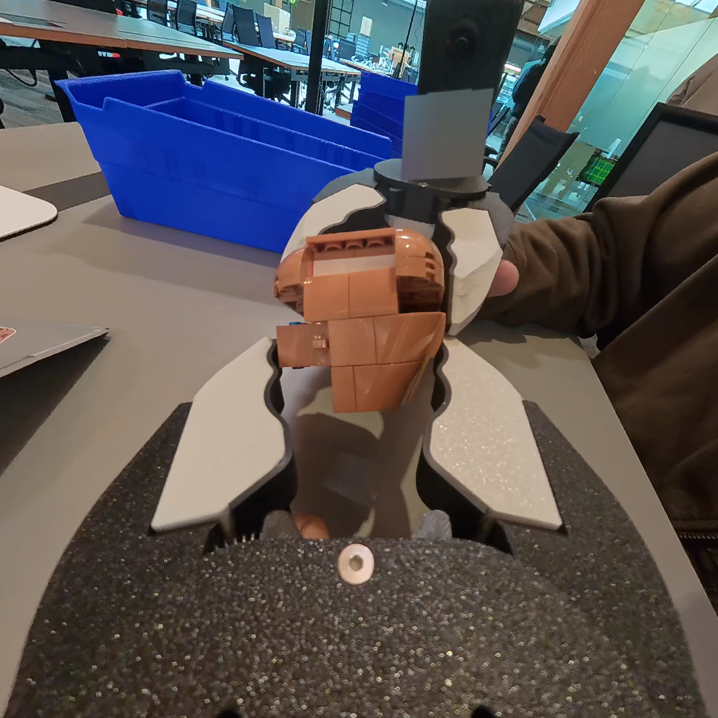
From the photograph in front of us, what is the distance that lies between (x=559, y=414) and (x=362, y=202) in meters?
0.245

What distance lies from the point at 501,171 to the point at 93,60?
197.6cm

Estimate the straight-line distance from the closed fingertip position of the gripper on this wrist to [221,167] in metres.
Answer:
0.232

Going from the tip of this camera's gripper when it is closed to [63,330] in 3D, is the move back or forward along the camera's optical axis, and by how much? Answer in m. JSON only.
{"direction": "forward", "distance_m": 0.047}

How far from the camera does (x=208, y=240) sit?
318 mm

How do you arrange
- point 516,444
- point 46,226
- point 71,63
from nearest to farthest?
point 516,444, point 46,226, point 71,63

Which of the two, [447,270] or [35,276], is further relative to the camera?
[35,276]

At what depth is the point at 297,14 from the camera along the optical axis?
4741 mm

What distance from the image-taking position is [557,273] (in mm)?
308

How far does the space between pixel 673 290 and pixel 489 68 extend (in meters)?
0.254

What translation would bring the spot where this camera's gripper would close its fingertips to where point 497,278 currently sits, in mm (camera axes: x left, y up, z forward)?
(-77, 35, 22)

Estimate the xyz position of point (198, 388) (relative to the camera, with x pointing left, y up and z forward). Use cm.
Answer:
(10.5, -1.9, 19.7)

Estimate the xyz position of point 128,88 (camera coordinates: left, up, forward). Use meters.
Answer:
(0.228, 0.268, 0.298)

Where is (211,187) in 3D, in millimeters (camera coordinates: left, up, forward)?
(137, 159, 280)

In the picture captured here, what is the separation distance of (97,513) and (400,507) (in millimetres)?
150

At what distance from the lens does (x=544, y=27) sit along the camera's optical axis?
446.2 cm

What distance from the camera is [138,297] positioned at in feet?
0.782

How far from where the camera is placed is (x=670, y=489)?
22.8cm

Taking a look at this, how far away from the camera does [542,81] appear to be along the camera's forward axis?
1347 mm

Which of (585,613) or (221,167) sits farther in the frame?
(221,167)

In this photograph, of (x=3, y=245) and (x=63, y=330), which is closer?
(x=63, y=330)

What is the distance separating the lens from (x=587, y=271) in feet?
1.036

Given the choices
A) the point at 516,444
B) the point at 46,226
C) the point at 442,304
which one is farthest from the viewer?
the point at 46,226

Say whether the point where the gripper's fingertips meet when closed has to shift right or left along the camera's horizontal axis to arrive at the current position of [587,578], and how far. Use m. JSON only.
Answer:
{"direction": "right", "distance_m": 0.040}

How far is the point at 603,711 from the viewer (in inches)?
1.44

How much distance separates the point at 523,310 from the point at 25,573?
0.396 meters

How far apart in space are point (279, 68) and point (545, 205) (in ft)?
11.912
